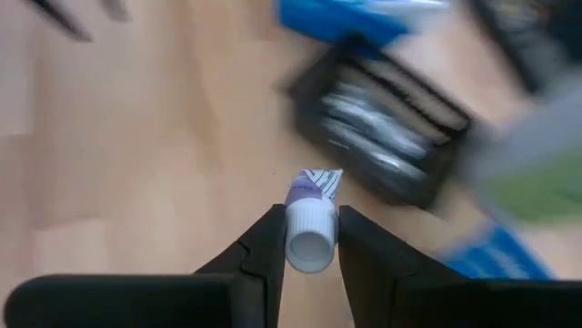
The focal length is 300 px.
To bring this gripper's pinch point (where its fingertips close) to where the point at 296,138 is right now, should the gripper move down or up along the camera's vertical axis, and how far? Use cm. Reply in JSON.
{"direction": "up", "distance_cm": 4.4}

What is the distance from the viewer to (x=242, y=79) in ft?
0.934

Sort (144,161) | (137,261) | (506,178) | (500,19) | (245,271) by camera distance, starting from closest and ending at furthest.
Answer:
(245,271) → (137,261) → (144,161) → (506,178) → (500,19)

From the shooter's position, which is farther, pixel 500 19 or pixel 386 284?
pixel 500 19

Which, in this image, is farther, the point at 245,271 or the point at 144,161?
the point at 144,161

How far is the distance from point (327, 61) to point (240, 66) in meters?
0.091

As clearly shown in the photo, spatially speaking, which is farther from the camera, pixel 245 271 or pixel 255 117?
pixel 255 117

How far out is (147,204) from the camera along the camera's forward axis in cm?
22.4

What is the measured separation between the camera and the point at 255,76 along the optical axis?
28.9 cm

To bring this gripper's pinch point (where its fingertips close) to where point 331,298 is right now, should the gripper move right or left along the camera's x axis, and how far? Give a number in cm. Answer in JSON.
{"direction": "right", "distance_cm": 2.3}

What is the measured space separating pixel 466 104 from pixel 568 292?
355 millimetres

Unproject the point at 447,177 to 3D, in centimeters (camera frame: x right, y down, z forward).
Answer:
(13.9, 0.9, 25.6)

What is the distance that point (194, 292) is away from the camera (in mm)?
34

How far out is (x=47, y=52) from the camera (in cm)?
25.6

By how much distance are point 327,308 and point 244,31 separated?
27.3 centimetres

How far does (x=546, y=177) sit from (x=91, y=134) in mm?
361

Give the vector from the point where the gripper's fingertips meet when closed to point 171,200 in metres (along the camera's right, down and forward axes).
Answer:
(-0.101, 0.008, 0.120)

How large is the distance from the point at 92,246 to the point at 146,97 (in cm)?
12.8

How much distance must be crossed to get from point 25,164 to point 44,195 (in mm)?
30

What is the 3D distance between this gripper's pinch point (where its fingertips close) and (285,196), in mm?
140

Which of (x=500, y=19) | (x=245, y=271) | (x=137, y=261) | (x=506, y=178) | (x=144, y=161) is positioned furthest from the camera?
(x=500, y=19)

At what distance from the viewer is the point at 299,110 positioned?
0.778 feet

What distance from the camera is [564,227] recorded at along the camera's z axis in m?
0.294

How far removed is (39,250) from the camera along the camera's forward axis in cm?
19.9

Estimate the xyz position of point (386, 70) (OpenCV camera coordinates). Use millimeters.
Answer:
(93, -91, 280)

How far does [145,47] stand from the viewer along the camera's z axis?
0.277 meters

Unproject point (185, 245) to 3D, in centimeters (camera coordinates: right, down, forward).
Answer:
(-7.5, 5.9, 21.9)
